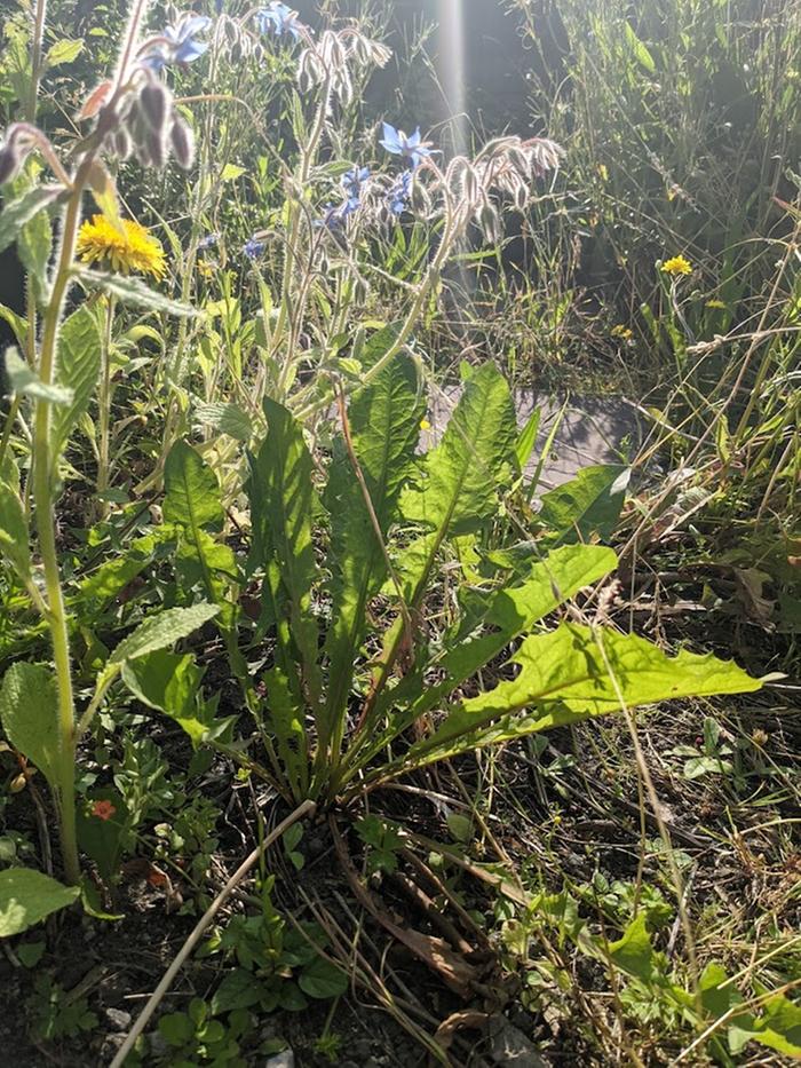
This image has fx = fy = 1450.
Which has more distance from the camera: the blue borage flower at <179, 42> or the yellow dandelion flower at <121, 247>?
the yellow dandelion flower
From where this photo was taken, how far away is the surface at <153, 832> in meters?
0.693 m
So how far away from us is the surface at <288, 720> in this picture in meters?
0.693 m
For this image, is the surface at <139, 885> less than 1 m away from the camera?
yes
